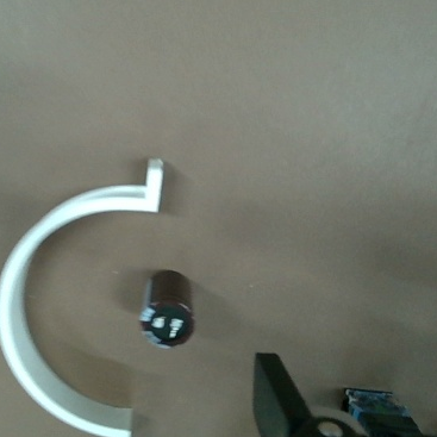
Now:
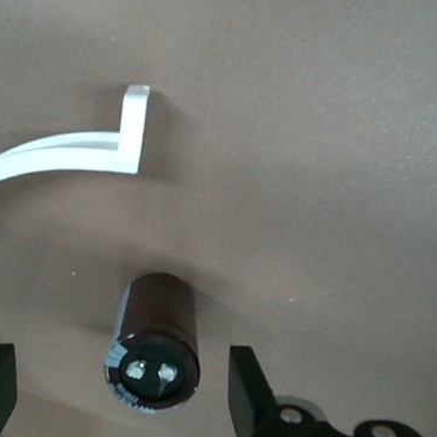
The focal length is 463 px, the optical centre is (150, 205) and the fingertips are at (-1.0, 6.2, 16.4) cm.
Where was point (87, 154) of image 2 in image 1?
[125, 200]
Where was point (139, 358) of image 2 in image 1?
[160, 315]
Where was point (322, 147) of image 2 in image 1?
[265, 193]
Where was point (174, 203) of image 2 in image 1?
[177, 228]
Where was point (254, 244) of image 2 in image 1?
[227, 252]
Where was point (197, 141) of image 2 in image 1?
[190, 190]
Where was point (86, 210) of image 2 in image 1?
[123, 233]
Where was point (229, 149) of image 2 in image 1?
[210, 195]
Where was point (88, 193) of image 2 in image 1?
[125, 223]
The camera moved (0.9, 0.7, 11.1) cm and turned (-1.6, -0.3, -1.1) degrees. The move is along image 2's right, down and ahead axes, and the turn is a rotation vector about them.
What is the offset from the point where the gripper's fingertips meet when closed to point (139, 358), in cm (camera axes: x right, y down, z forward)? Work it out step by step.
In image 1: (160, 315)
Lens distortion: small
With the camera's turn undone = (160, 315) rotated by (1.6, 0.3, 1.1) degrees = (160, 302)
Disparity in y = 302 − 358 = -56 px
Pixels from centre = 302 − 205 = 97 px
Depth = (focal length × move down − pixels from centre × move ahead) ÷ disparity = (463 × 0.7 − 97 × 11.1) ÷ (-56) = (324.1 − 1076.7) ÷ (-56) = -752.6 ÷ (-56) = 13.4 cm
Right of the camera = (x − centre x) × depth ÷ focal length = (139 − 150) × 13.4 ÷ 463 = -0.3 cm
Down from the camera = (y − centre y) × depth ÷ focal length = (358 − 205) × 13.4 ÷ 463 = 4.4 cm
Offset = (right, down, depth) − fingertips = (-0.3, 4.4, 13.4) − (-1.0, 6.2, 16.4) = (0.7, -1.8, -3.0) cm
Between the fingers? no
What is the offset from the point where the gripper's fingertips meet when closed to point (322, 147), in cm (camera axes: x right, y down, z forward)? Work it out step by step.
In image 1: (265, 193)
Lens distortion: small
With the camera's turn undone = (265, 193) rotated by (1.6, 0.3, 1.1) degrees = (268, 182)
Disparity in x = 268 − 322 = -54 px
Pixels from centre = 268 − 150 = 118 px
Depth = (focal length × move right − pixels from centre × move ahead) ÷ disparity = (463 × 0.9 − 118 × 11.1) ÷ (-54) = (416.7 − 1309.8) ÷ (-54) = -893.1 ÷ (-54) = 16.5 cm
Right of the camera = (x − centre x) × depth ÷ focal length = (322 − 150) × 16.5 ÷ 463 = 6.1 cm
Down from the camera = (y − centre y) × depth ÷ focal length = (147 − 205) × 16.5 ÷ 463 = -2.1 cm
Offset = (right, down, depth) − fingertips = (6.1, -2.1, 16.5) − (-1.0, 6.2, 16.4) = (7.1, -8.3, 0.1) cm
Between the fingers? no
